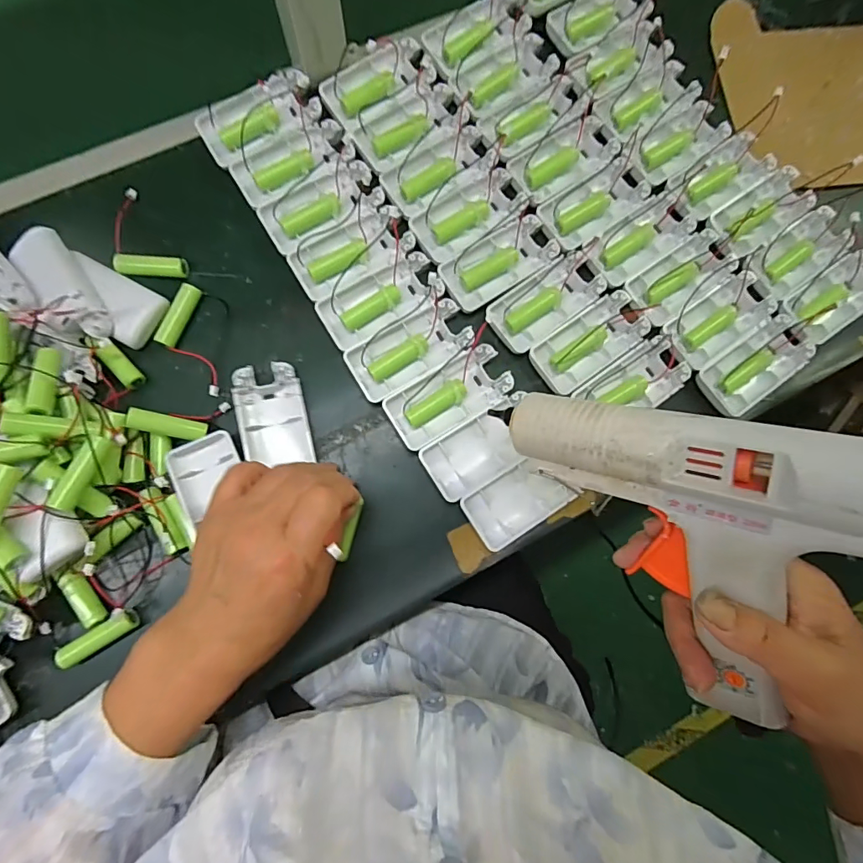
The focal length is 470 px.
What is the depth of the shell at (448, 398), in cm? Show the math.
Endpoints: (402, 441), (510, 372)
Physical size: about 9.7 cm
Apparent size = sqrt((510 - 402)^2 + (441 - 372)^2) = 128 px
Distance = focal length * physical size / apparent size = 470 * 9.7 / 128 = 35.6 cm
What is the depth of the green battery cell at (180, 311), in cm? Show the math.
Endpoints: (194, 286), (162, 345)
Physical size: about 5.1 cm
Apparent size = sqrt((194 - 162)^2 + (345 - 286)^2) = 67 px
Distance = focal length * physical size / apparent size = 470 * 5.1 / 67 = 35.8 cm
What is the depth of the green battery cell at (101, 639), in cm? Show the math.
Endpoints: (56, 667), (135, 613)
Physical size: about 6.4 cm
Apparent size = sqrt((135 - 56)^2 + (667 - 613)^2) = 96 px
Distance = focal length * physical size / apparent size = 470 * 6.4 / 96 = 31.3 cm
